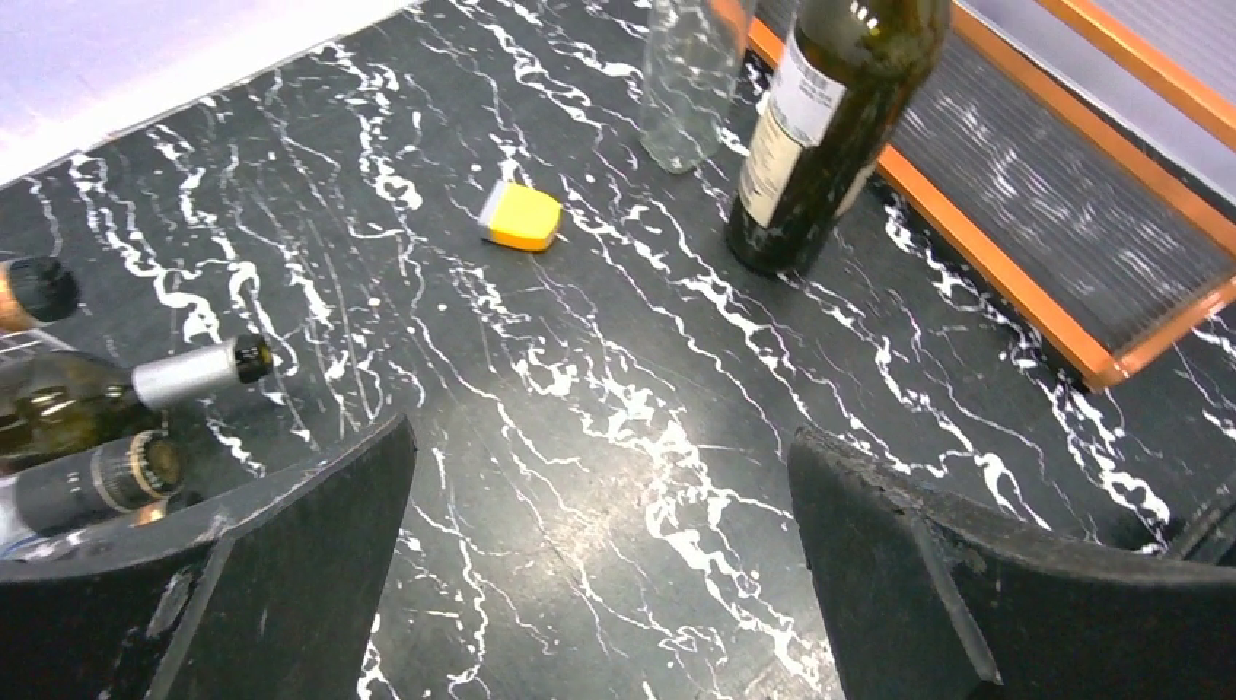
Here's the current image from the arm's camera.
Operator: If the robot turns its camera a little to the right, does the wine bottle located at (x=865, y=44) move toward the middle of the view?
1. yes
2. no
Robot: 1
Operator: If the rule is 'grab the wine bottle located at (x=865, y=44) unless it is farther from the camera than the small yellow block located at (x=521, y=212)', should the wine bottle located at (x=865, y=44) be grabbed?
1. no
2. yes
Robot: 2
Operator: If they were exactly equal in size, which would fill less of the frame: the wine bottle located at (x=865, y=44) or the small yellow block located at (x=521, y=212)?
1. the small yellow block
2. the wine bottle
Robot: 1
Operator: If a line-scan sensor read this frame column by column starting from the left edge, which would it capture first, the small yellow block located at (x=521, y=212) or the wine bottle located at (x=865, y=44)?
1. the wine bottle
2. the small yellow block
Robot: 2
